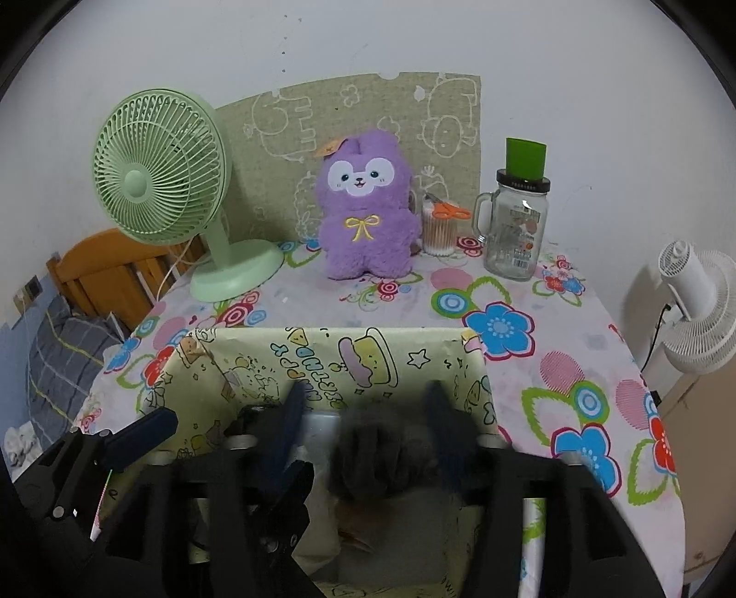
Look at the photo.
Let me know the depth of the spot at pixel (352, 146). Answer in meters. 0.359
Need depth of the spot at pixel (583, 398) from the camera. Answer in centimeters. 19.9
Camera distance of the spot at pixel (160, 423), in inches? 4.4
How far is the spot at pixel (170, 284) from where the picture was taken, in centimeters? 59.4
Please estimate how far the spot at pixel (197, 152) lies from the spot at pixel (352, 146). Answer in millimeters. 220
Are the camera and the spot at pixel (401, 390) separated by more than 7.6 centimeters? yes
